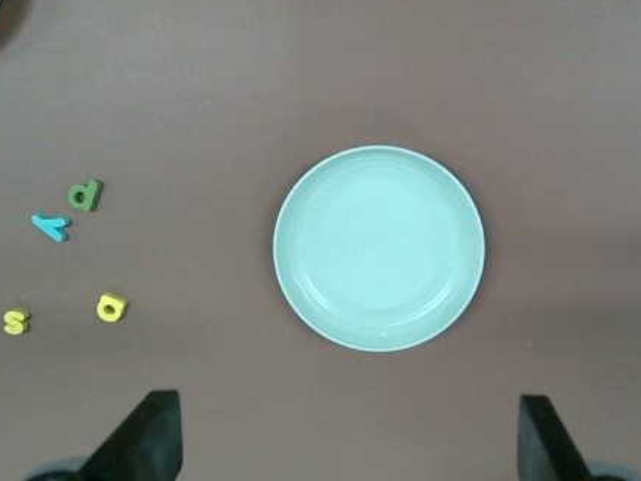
How far should the end effector advance along its axis to be level with the pale green plate @ (379, 248) in inches? A rough figure will do.

16 inches.

